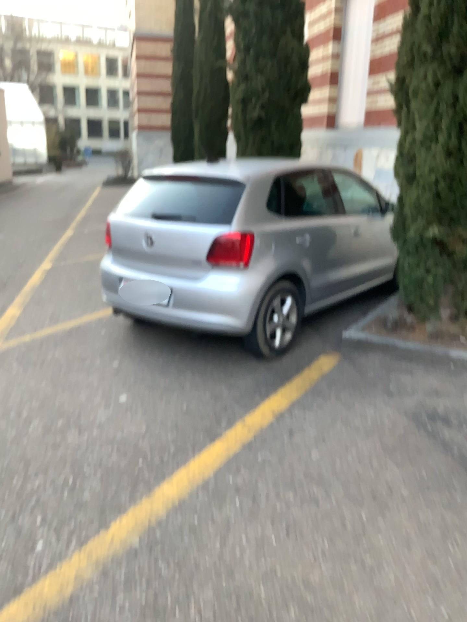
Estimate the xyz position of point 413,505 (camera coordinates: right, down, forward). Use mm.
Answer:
(803, 894, 2326)

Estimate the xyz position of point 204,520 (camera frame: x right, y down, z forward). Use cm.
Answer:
(-12, 92, 223)

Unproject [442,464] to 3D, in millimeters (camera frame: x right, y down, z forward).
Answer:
(1058, 806, 2637)

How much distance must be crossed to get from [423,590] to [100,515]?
4.32 feet

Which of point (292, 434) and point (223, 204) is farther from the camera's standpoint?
point (223, 204)

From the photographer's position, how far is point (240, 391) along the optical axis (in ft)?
11.1

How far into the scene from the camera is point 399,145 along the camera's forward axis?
13.2 ft

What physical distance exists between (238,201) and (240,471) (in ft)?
6.15

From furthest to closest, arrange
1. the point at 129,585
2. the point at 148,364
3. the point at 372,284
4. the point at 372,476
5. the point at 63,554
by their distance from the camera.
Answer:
the point at 372,284, the point at 148,364, the point at 372,476, the point at 63,554, the point at 129,585

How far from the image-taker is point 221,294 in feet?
11.5

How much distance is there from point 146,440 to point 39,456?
0.55m

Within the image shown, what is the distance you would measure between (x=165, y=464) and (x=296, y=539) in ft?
2.61

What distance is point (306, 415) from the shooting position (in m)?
3.09

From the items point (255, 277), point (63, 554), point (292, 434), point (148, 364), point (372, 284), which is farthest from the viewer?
point (372, 284)

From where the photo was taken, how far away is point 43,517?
2.24 m

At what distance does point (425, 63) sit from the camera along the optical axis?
12.0 ft

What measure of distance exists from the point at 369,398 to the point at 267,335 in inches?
33.4

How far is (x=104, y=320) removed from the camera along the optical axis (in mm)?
4645

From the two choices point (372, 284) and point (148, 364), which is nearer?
point (148, 364)

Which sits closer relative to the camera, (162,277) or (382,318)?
(162,277)

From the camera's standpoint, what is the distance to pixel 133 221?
388 centimetres

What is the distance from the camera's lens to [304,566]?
6.51 ft

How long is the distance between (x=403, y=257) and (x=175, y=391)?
7.31ft
